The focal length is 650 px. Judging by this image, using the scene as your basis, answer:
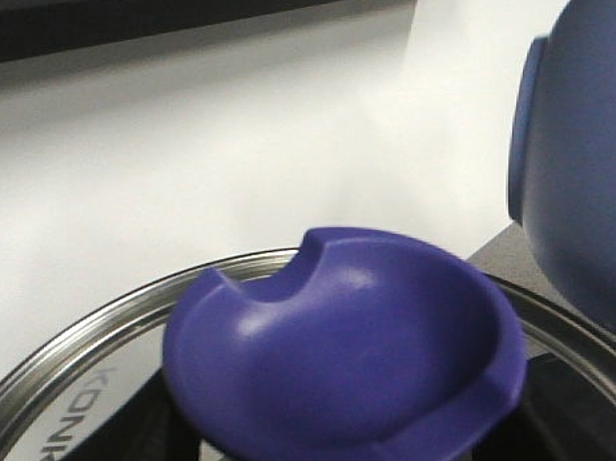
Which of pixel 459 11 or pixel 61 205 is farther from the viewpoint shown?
pixel 459 11

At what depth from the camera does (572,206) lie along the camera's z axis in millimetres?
209

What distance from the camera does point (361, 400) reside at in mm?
113

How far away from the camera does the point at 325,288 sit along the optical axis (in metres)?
0.130

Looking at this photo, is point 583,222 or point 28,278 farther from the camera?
point 28,278

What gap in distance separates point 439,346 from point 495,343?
12 mm

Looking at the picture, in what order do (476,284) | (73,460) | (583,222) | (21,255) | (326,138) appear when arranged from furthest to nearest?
(326,138), (21,255), (583,222), (476,284), (73,460)

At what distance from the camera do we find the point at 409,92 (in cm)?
51.2

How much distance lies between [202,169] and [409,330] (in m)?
0.268

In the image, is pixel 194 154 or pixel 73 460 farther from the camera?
pixel 194 154

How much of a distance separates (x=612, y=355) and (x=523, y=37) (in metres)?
0.530

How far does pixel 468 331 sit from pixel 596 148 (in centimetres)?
11.0

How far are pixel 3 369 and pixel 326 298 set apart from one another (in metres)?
0.240

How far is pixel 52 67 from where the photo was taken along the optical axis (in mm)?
292

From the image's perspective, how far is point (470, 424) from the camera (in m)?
0.098

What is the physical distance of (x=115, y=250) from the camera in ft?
1.127

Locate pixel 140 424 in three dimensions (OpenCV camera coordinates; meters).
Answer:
(-0.026, 0.030, 0.104)

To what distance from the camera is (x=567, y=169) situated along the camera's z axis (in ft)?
0.688

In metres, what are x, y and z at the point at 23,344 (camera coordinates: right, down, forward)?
(-0.133, 0.053, 0.319)

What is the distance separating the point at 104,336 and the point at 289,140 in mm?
266

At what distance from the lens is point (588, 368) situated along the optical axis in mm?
177

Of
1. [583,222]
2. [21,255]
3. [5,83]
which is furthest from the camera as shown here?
[21,255]

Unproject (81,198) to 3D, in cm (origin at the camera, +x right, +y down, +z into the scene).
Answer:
(-10.7, -1.5, 32.1)
